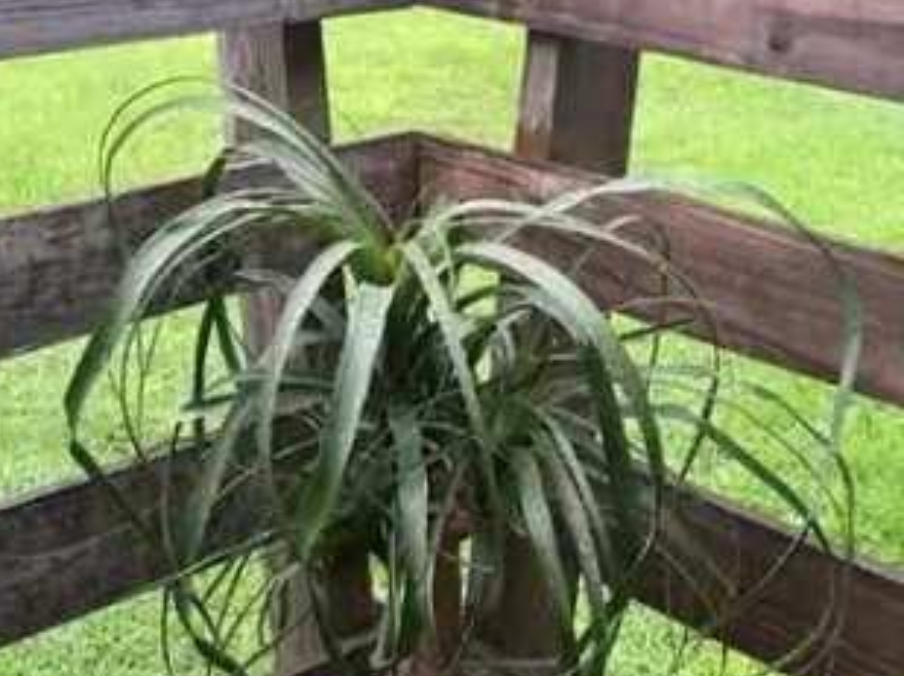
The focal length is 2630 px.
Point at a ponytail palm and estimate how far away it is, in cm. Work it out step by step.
Pixel: (408, 425)
Endpoints: (109, 174), (624, 607)
Size in pixels = √((624 - 109)² + (607 - 174)²) = 673 px
Actual size ≈ 42.6 cm
Depth = focal length · actual size / size in pixels = 2630 · 42.6 / 673 = 166.5 cm
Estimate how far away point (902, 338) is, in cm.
175.9
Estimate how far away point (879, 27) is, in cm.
171.2
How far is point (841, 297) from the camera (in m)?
1.787
